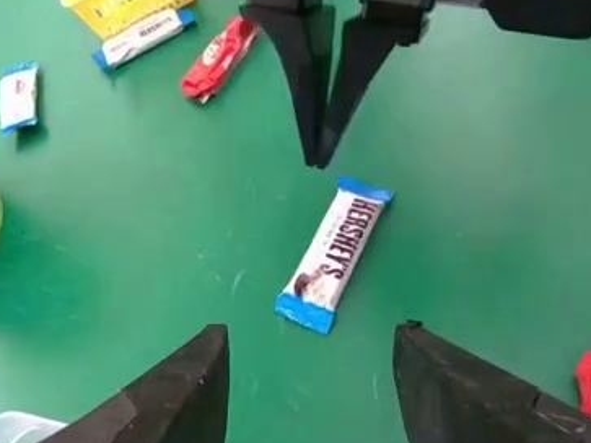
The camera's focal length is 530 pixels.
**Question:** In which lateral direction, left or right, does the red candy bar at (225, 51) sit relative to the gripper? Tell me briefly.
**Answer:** Hmm, left.

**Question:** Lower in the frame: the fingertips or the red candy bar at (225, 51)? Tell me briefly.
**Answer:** In the frame, the fingertips appear lower than the red candy bar at (225, 51).

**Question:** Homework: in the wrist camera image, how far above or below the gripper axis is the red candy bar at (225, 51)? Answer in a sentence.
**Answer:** You need 0.06 m up.

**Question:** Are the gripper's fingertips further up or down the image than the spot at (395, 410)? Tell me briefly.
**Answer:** The gripper's fingertips are further up in the image.

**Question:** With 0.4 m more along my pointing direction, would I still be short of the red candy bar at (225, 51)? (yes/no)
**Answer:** No

